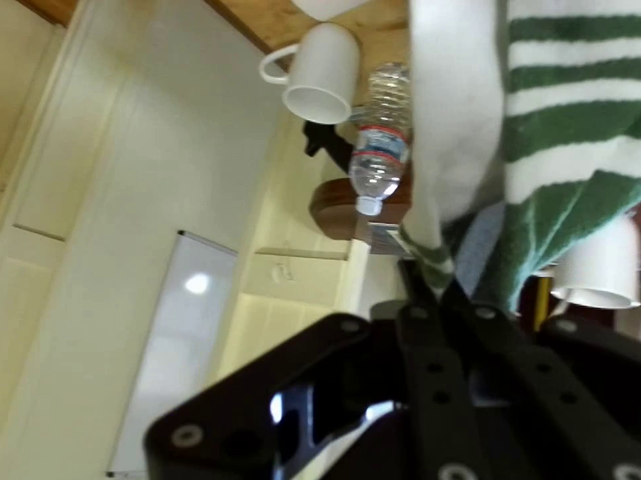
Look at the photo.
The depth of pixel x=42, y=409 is 147 centimetres.
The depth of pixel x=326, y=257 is 91 centimetres.
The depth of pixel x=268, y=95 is 214 centimetres.
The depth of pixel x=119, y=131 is 165 centimetres.
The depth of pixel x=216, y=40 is 194 centimetres.
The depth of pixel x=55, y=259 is 150 centimetres.
